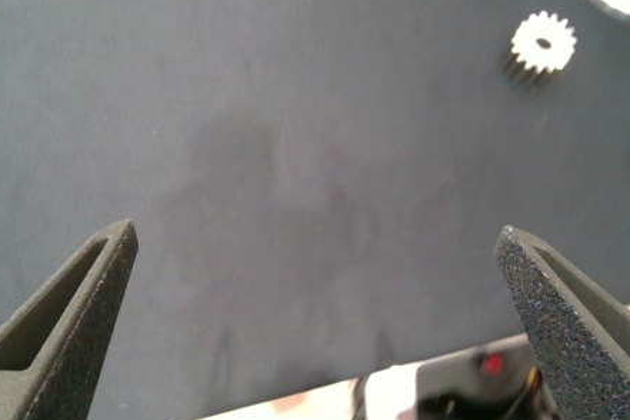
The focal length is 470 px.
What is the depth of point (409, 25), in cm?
35.7
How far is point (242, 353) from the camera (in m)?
0.321
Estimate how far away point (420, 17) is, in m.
0.358
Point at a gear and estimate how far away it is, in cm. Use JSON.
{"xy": [543, 42], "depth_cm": 33.0}
